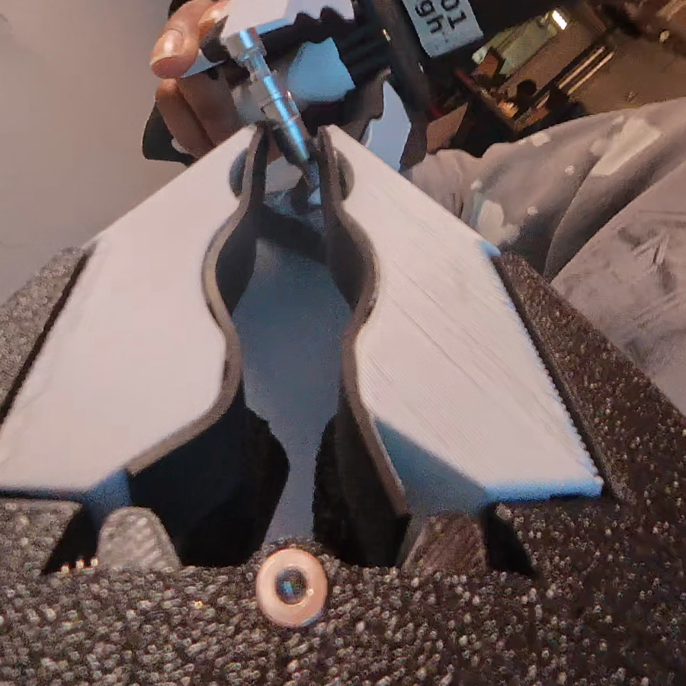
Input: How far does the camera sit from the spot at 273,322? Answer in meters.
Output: 0.345 meters
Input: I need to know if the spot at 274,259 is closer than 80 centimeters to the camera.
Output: Yes
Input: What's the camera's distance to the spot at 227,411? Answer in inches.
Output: 2.9 inches
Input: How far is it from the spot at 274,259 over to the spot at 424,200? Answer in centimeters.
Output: 29.4 centimeters
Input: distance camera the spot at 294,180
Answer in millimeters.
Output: 155 millimeters
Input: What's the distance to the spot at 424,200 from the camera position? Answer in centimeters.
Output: 10.7 centimeters
